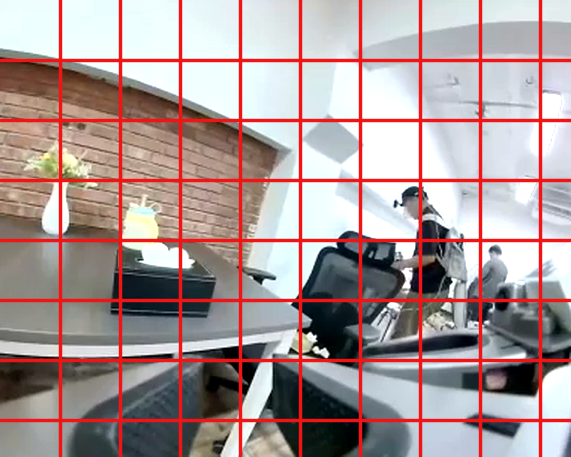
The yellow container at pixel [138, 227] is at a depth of 70.5 cm.
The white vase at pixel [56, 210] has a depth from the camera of 54.3 cm.
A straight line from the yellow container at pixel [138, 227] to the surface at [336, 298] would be 103.8 cm long.
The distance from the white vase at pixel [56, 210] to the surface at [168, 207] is 53.0 cm.
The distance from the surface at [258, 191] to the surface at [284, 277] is 57.4 cm.
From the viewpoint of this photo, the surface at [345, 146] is 144.4 cm away.
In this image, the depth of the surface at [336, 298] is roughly 121.7 cm.
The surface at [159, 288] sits 37.6 cm from the camera.
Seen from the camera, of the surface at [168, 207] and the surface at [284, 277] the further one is the surface at [284, 277].
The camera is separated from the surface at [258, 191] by 140.7 cm.
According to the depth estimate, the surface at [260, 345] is 88.2 cm from the camera.
